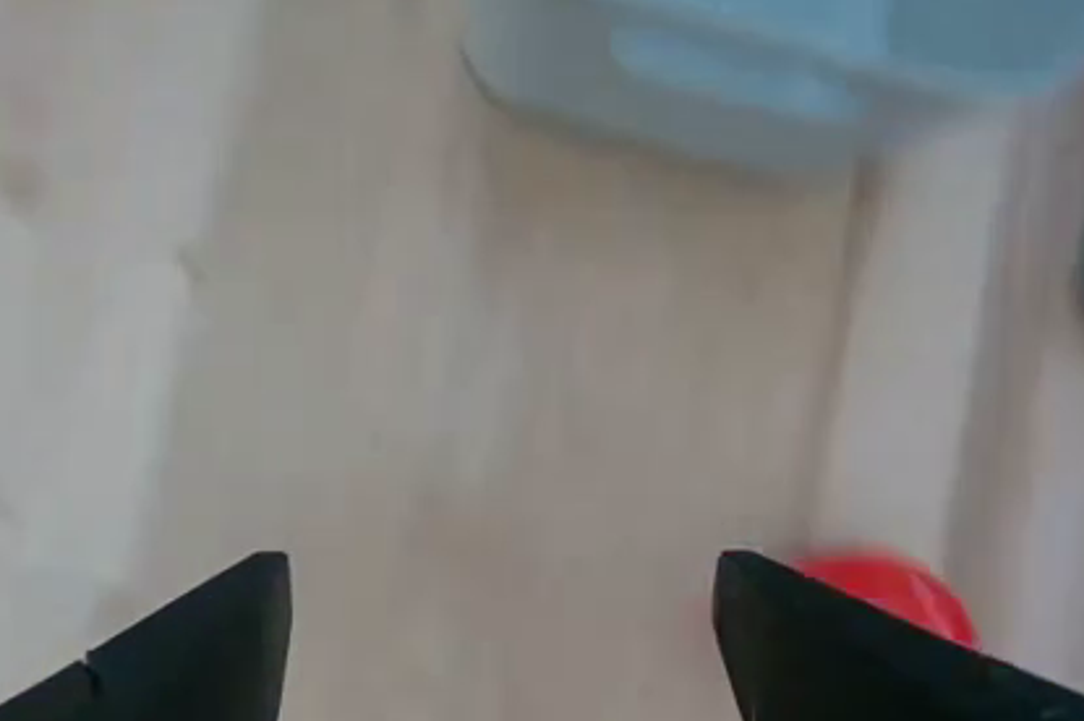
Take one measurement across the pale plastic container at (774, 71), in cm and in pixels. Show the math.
Physical size: about 14.1 cm
Opposite edges: (474, 71), (1077, 71)
Size in pixels = 1077 - 474 = 603 px
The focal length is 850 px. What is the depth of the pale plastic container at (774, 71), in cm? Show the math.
Depth = focal length * physical size / size in pixels = 850 * 14.1 / 603 = 19.9 cm
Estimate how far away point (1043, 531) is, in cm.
25.7
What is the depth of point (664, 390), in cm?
25.0
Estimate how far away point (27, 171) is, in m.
0.235
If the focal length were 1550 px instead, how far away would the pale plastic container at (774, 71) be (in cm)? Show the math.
Depth = focal length * physical size / size in pixels = 1550 * 14.1 / 603 = 36.2 cm
